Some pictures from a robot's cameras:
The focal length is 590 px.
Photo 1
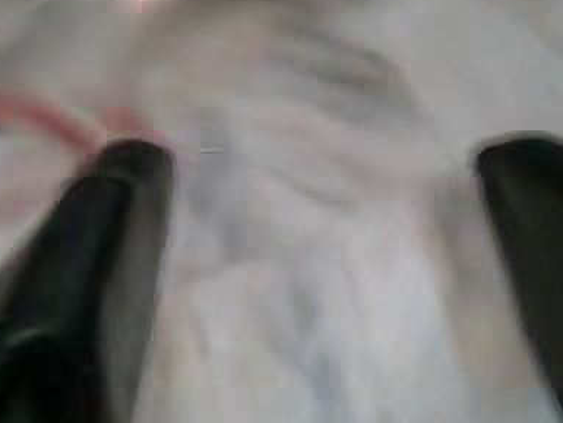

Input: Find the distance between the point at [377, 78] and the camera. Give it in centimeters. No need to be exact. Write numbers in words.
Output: eighty-four centimetres
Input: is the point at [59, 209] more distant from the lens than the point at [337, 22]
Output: no
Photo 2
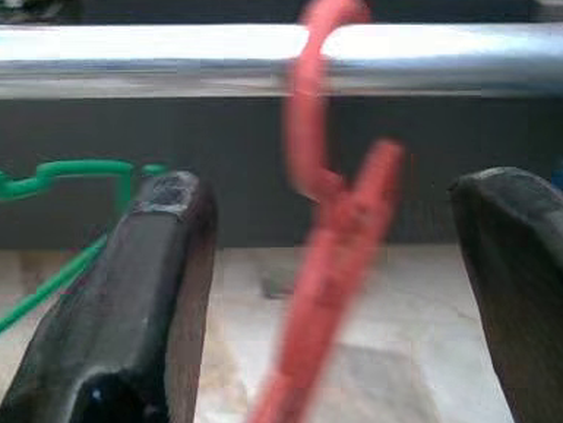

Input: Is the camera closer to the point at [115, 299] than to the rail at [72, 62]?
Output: yes
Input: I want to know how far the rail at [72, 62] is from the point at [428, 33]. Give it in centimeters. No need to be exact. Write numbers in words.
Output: nine centimetres
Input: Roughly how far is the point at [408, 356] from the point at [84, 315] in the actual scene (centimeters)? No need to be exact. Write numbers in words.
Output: one hundred ten centimetres
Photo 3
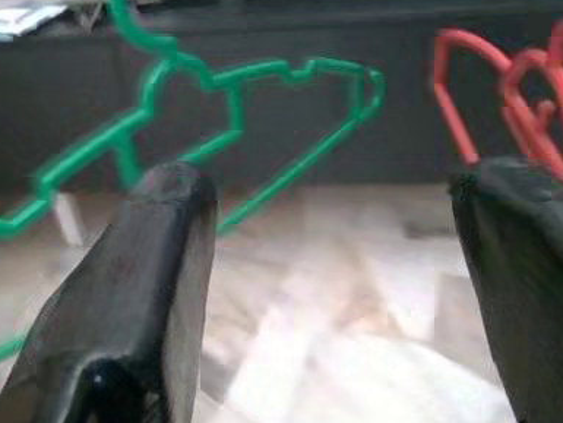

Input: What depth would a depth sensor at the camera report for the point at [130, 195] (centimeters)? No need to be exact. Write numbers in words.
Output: eight centimetres
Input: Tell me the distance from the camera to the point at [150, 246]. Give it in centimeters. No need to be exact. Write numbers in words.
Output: seven centimetres
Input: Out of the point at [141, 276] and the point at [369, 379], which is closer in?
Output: the point at [141, 276]
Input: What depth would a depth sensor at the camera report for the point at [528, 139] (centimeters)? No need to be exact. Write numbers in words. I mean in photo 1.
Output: nine centimetres
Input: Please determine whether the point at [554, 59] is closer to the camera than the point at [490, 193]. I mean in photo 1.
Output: no
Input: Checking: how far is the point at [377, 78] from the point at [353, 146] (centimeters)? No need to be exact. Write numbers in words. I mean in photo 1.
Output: eleven centimetres
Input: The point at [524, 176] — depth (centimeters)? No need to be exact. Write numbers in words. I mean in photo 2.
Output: nine centimetres
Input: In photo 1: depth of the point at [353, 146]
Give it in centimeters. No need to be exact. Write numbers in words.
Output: eighty-two centimetres
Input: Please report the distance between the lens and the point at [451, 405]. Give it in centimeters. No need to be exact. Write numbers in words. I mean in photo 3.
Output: ninety-nine centimetres
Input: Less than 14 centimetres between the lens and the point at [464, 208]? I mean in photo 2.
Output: yes
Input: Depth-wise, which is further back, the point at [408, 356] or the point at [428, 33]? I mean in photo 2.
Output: the point at [408, 356]
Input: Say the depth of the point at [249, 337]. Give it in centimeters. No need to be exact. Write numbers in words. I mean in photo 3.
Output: one hundred twelve centimetres
